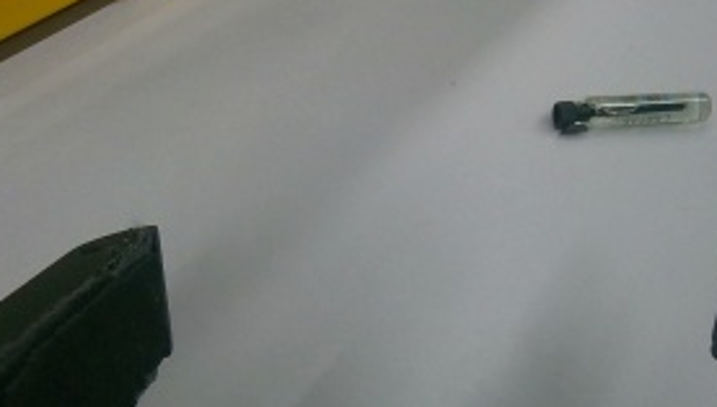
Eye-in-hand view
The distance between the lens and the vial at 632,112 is eighteen centimetres.
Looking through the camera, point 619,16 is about twenty-two centimetres away.
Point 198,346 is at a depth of fourteen centimetres.
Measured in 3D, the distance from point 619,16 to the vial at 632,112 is six centimetres.
